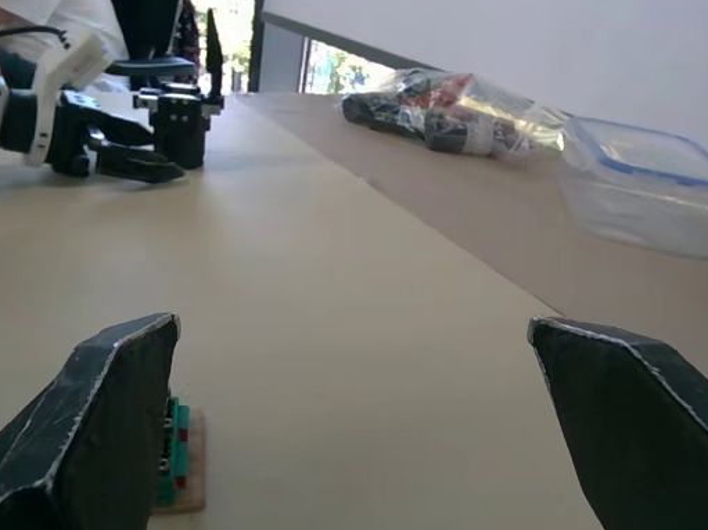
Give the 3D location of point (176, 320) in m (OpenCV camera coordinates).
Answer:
(-0.036, 0.011, 0.108)

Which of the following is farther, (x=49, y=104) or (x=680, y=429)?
(x=49, y=104)

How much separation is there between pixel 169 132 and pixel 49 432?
46.7cm

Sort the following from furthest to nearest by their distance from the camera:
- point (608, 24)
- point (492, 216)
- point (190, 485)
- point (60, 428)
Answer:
point (608, 24) > point (492, 216) > point (190, 485) > point (60, 428)

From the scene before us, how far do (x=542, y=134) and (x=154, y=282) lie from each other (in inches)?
20.78

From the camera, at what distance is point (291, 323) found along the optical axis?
32.0 cm

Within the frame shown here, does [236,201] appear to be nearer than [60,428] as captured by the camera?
No

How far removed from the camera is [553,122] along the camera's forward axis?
0.694 metres

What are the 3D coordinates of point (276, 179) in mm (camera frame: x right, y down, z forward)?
(-74, -82, 524)

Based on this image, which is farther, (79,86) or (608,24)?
(608,24)

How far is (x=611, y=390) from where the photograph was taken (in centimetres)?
8.0

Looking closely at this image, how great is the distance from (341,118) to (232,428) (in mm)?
605

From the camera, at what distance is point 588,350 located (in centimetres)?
8.6

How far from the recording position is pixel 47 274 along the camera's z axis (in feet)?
1.046

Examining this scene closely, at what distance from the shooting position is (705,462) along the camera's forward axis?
0.064 metres

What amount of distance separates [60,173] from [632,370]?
48.1 centimetres

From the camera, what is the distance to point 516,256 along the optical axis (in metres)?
0.461

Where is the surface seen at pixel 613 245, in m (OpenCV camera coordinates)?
(0.244, -0.018, 0.524)

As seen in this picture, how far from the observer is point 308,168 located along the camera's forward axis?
1.861 feet

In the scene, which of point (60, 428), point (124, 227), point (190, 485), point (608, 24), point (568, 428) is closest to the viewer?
point (60, 428)

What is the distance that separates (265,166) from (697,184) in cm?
40.0

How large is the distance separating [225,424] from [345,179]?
1.166 feet

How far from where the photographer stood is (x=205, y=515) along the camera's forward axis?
20.1cm
